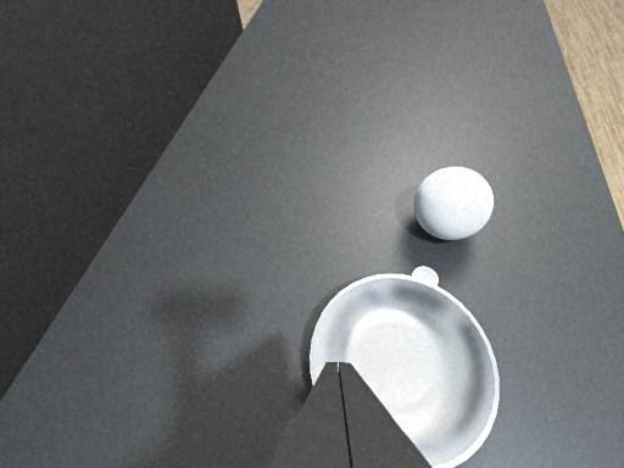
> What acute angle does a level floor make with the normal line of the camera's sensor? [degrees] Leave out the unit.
59
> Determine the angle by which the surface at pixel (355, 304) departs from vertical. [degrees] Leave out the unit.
46
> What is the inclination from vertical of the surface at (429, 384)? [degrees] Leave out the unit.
90
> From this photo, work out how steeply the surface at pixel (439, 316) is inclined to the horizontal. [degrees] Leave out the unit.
41
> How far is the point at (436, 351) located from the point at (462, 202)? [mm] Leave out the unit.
122
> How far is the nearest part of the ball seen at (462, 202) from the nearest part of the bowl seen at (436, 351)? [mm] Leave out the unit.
48
